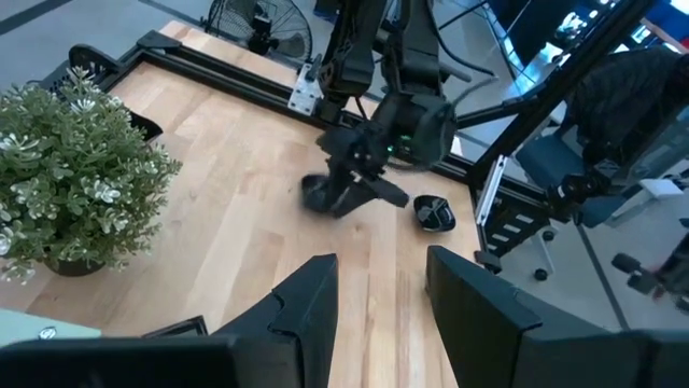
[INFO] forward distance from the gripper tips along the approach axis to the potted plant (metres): 0.174
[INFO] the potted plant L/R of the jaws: left
